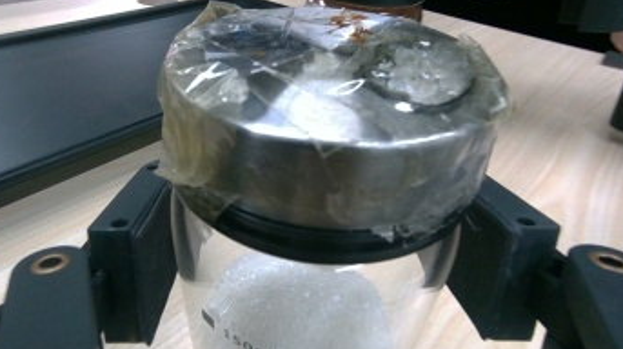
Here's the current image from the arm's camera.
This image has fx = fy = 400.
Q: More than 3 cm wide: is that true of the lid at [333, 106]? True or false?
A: true
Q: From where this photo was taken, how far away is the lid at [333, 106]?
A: approx. 5.9 cm
